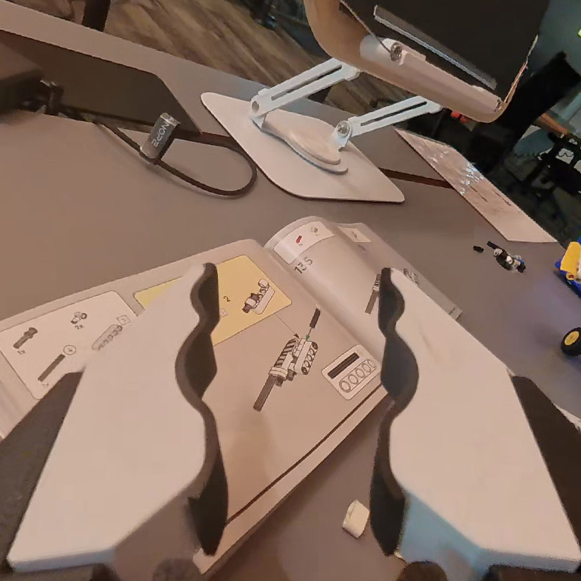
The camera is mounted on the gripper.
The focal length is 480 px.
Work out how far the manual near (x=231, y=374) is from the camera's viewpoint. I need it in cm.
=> 22.3 centimetres.
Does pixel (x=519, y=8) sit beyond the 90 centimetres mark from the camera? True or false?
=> False
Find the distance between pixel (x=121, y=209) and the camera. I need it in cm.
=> The depth is 30.0 centimetres.
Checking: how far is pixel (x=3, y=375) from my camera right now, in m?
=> Maybe 0.179 metres.
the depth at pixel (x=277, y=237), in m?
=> That's 0.327 metres.
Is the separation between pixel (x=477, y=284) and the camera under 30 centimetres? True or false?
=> False
